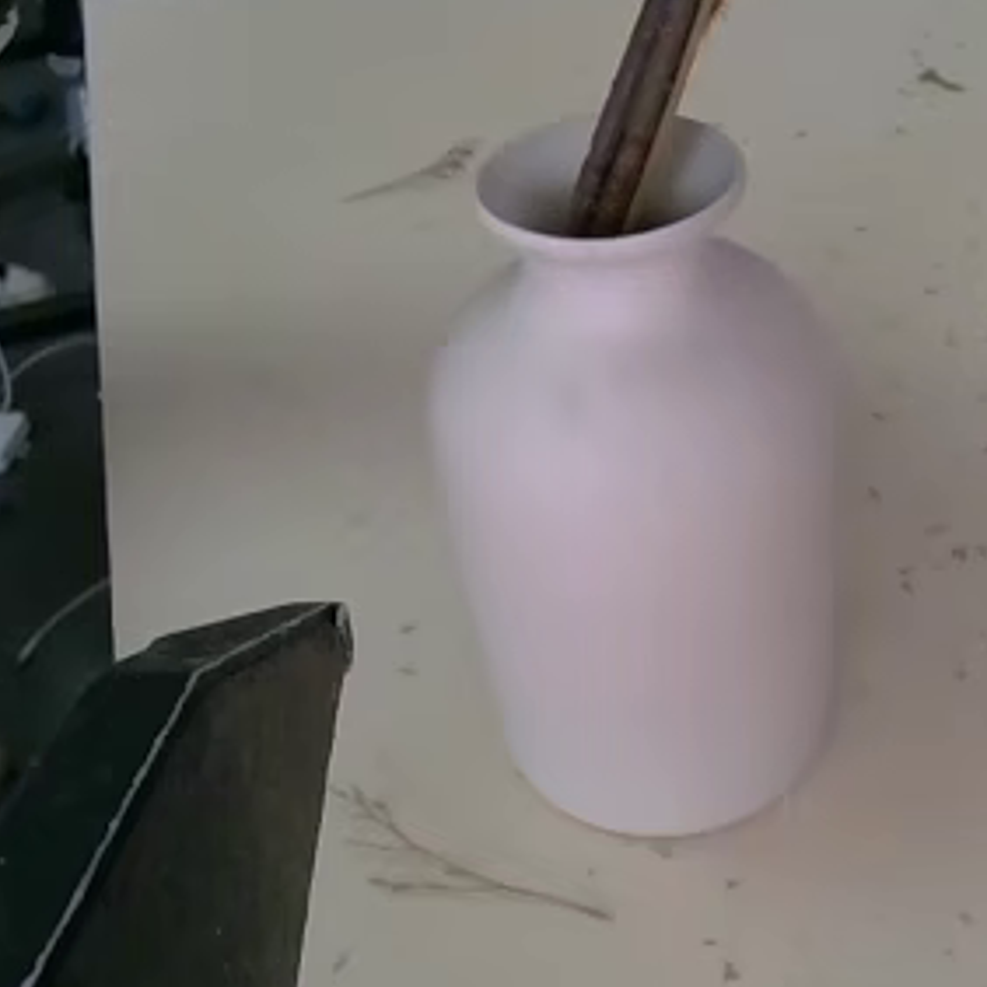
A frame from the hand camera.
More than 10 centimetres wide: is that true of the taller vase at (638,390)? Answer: no
